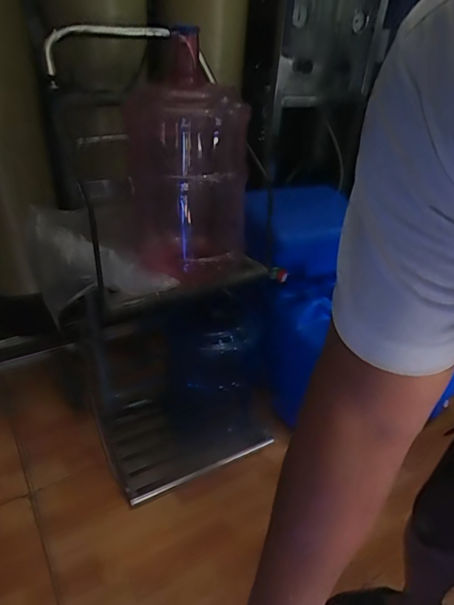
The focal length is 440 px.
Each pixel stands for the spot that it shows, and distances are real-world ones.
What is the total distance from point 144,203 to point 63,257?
0.259 metres

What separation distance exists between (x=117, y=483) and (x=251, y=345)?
1.716ft

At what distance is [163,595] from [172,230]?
0.859 m

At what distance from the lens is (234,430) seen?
4.319 feet

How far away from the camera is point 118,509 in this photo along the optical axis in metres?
1.147

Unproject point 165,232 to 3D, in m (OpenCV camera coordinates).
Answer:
(-0.160, -0.181, 1.145)

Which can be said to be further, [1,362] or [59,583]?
[1,362]

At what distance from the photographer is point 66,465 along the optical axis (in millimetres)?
1213

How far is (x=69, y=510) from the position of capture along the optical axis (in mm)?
1129

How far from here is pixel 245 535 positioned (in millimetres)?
1095

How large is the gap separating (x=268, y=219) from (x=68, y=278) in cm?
52.6

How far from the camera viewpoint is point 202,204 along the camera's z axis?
3.097 ft

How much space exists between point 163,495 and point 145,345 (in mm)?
472

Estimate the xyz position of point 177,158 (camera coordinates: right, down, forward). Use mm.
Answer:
(-123, -359, 1102)

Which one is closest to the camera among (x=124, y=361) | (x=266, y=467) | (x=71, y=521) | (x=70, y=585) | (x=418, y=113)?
(x=418, y=113)

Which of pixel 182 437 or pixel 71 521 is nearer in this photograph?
pixel 71 521

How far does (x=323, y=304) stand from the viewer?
4.186 ft

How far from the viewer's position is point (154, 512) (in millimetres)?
1153

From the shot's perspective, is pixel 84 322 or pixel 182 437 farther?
pixel 84 322

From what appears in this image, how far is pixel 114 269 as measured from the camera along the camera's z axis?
3.029 ft

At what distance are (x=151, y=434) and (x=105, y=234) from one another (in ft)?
2.075

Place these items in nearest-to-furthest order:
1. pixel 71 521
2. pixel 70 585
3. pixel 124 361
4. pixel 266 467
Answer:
1. pixel 70 585
2. pixel 71 521
3. pixel 266 467
4. pixel 124 361

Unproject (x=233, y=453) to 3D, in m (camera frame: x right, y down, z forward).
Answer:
(0.019, 0.446, 1.307)
